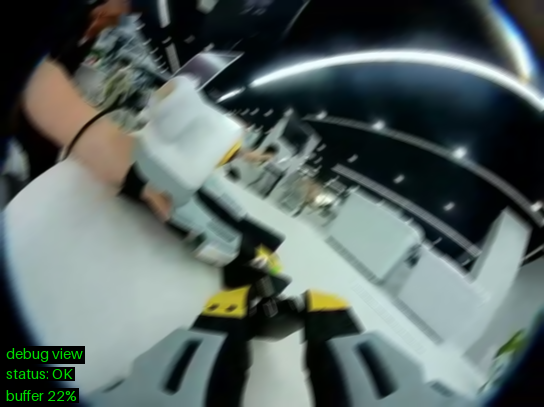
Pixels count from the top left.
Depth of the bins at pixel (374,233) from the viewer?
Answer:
67.5 centimeters
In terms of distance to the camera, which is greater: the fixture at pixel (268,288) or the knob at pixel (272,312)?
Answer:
The fixture
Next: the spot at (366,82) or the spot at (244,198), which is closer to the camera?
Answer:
The spot at (244,198)
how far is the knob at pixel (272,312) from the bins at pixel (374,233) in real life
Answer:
71.6 centimeters
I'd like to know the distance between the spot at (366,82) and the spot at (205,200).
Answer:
310.5 centimeters
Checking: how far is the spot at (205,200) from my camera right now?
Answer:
15.3 centimeters
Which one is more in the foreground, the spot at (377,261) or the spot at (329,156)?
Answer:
The spot at (377,261)
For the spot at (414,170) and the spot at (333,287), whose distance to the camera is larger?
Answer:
The spot at (414,170)
